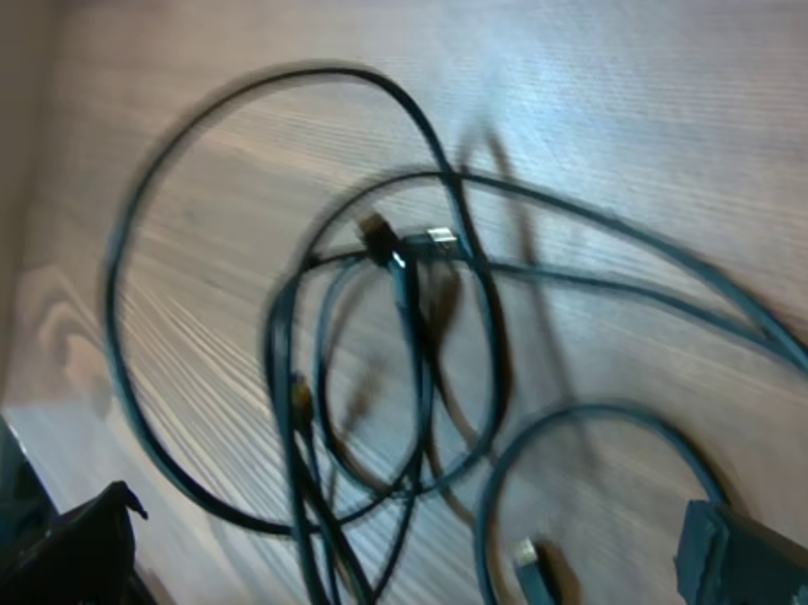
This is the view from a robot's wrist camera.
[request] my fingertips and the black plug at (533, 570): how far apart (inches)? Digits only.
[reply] 6.3
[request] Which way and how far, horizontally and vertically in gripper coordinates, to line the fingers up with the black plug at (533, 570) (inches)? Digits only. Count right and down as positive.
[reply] 1.9, 4.7
